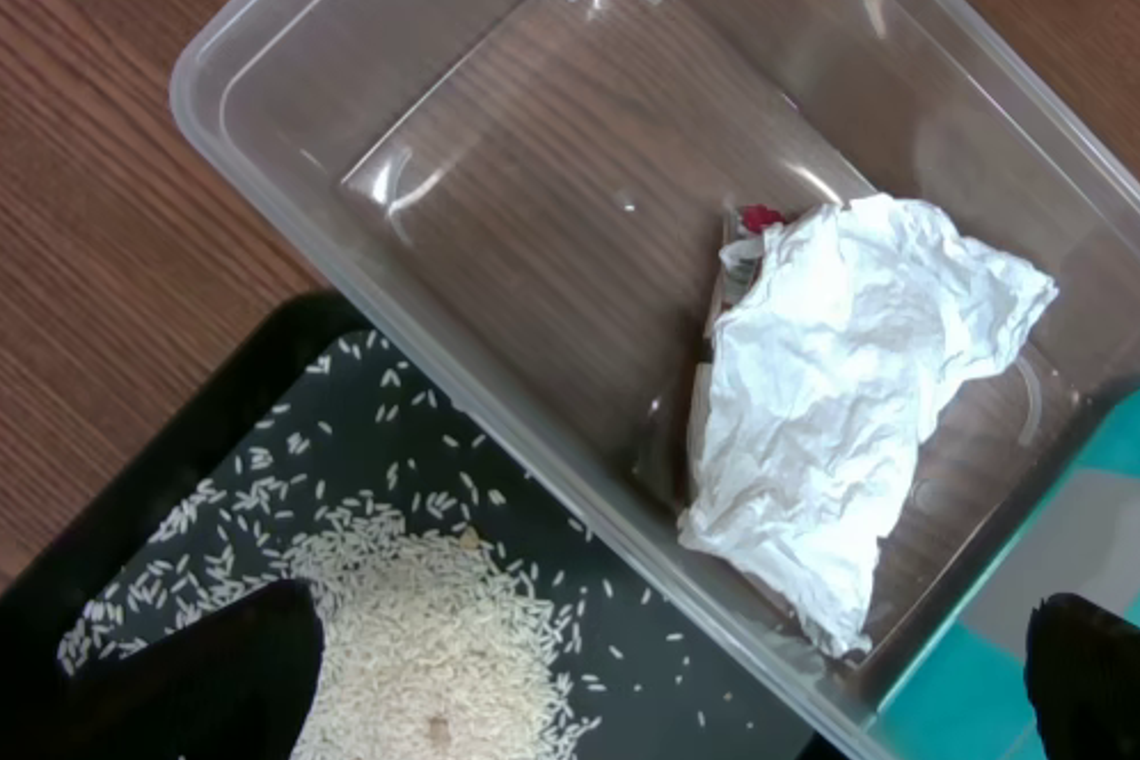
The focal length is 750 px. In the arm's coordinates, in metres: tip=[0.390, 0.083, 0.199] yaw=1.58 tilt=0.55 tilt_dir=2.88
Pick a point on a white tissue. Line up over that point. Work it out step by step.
White tissue: pixel (891, 310)
Going straight down, the gripper lands at: (607, 509)
Error right in the picture ~ 0.108 m
Error up in the picture ~ 0.066 m
Picture right, in the arm's axes = (cos(yaw), sin(yaw)) = (cos(1.58), sin(1.58)) = (-0.009, 1.000)
Picture up, in the arm's axes = (-sin(yaw), cos(yaw)) = (-1.000, -0.009)
Move = error right * picture right + error up * picture up = 0.108 * (-0.009, 1.000) + 0.066 * (-1.000, -0.009) = (-0.067, 0.107) m
New position = tip + move = (0.390, 0.083) + (-0.067, 0.107) = (0.323, 0.190) m
Distance to move = sqrt((-0.067)**2 + 0.107**2) = 0.126 m
Already lined up (within 0.02 m)? 0.126 >= 0.02, so no
